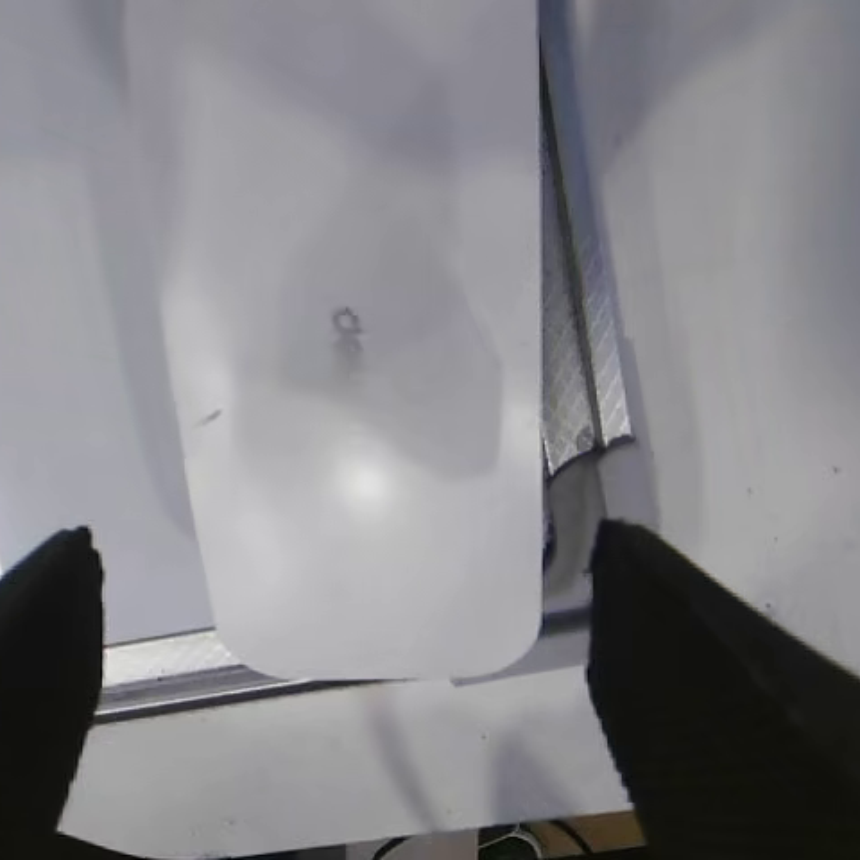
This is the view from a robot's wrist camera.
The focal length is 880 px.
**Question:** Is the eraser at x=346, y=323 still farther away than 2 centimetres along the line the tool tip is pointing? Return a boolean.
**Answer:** True

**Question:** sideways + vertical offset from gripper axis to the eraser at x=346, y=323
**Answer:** Right 0.1 centimetres, up 2.7 centimetres

